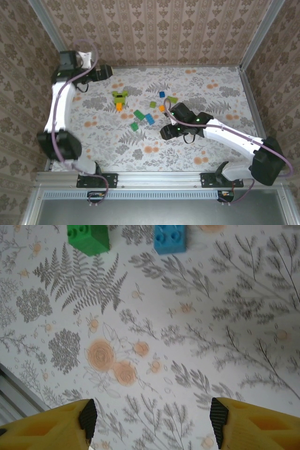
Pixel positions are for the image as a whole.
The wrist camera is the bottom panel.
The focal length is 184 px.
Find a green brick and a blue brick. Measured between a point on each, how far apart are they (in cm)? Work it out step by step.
Green brick: pixel (89, 237), depth ~ 19.7 cm
Blue brick: pixel (170, 237), depth ~ 18.4 cm
Difference in the image plane ~ 8.8 cm
Depth difference = 19.7 - 18.4 = 1.3 cm
Total distance = sqrt(difference in the image plane**2 + depth difference**2) = sqrt(8.8**2 + 1.3**2) = 8.9 cm
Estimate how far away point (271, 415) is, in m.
0.07
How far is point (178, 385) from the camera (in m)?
0.21
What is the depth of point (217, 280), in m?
0.19
